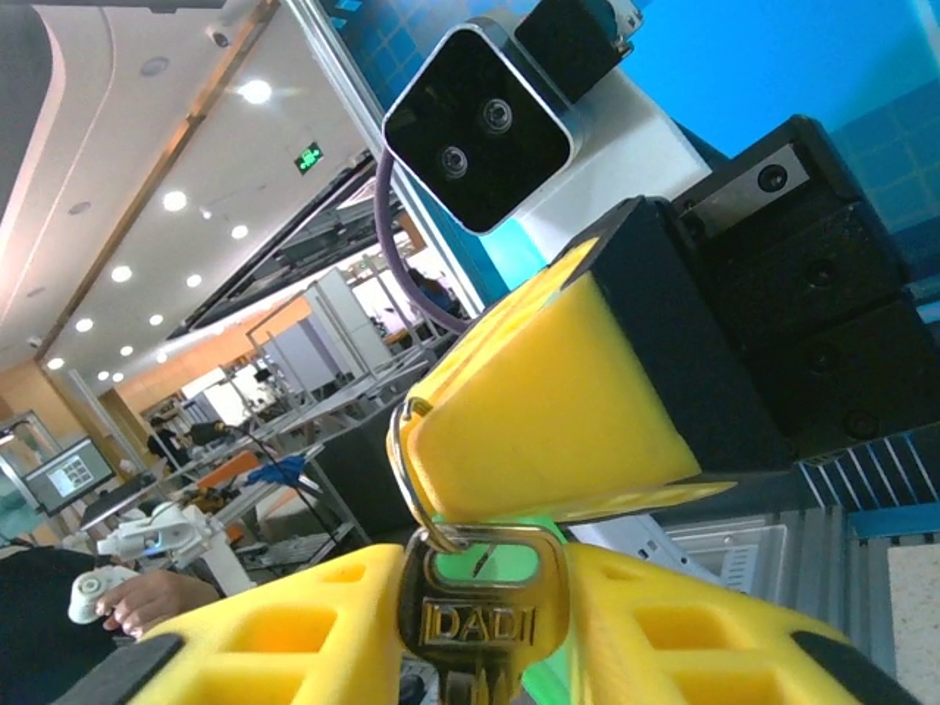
measured depth of the key located at (473, 624) = 8.0 cm.
sideways alignment to the key located at (473, 624) = 0.1 cm to the left.
